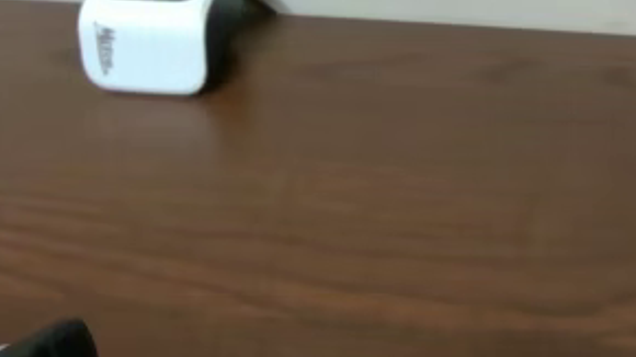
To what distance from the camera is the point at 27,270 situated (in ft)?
1.209

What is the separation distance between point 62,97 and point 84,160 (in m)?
0.087

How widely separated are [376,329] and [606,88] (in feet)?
0.892

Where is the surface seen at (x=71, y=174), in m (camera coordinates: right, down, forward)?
(-0.137, -0.004, 0.435)

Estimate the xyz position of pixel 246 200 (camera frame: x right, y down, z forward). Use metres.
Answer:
(-0.036, 0.011, 0.401)

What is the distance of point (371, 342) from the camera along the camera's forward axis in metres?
0.312

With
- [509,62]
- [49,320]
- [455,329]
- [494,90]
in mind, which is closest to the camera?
[455,329]

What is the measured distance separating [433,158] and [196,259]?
0.148 metres

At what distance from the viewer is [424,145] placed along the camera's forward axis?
43.4 cm

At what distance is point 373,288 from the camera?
33.9 centimetres

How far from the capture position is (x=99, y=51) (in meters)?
0.492

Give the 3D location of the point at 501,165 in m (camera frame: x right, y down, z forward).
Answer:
(0.109, -0.007, 0.411)

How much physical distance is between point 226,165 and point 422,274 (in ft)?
0.476

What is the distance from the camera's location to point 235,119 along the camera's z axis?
47.3 cm

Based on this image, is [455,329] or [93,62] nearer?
[455,329]

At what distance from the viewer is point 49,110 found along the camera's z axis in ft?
1.633

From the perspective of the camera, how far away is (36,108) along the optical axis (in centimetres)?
50.2

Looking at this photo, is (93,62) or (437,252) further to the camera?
(93,62)

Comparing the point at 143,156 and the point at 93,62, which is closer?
the point at 143,156

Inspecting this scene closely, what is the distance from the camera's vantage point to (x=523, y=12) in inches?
22.02

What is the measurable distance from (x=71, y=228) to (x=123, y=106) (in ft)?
0.421

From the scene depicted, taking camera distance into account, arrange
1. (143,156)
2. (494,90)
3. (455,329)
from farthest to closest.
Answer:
(494,90) → (143,156) → (455,329)

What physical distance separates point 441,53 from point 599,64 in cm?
12.1
